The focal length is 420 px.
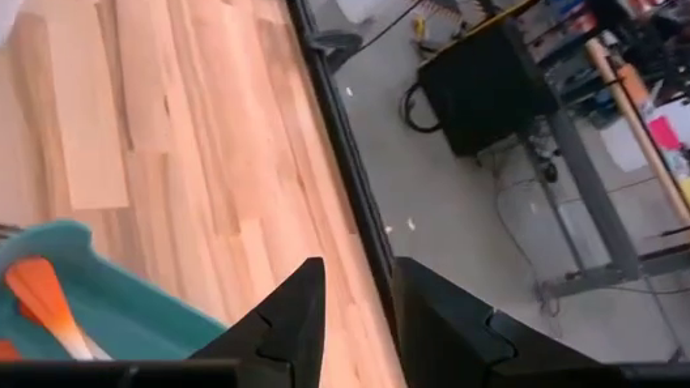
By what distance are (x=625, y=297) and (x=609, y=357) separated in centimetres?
82.2

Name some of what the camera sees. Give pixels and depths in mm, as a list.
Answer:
- teal tray (80, 239): 239 mm

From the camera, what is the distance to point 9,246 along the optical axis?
20.8 cm

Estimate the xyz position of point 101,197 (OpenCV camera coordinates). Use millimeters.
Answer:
(-190, 3, 317)

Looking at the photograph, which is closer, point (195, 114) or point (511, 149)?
point (195, 114)

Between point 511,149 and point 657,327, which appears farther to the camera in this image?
point 657,327

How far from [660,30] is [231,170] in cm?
291.6

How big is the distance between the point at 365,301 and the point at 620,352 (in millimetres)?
3380

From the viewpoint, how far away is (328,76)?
1.818 ft

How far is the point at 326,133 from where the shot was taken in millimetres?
530

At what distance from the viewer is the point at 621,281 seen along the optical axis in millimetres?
2378

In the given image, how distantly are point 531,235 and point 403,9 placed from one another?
1725 millimetres

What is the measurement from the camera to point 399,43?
264.6 centimetres

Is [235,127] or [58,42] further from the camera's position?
[235,127]

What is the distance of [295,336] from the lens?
0.209 ft

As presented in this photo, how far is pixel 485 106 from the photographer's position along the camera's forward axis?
91.45 inches

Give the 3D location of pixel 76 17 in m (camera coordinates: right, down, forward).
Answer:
(-0.239, -0.157, 0.363)

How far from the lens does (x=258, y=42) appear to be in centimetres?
51.2
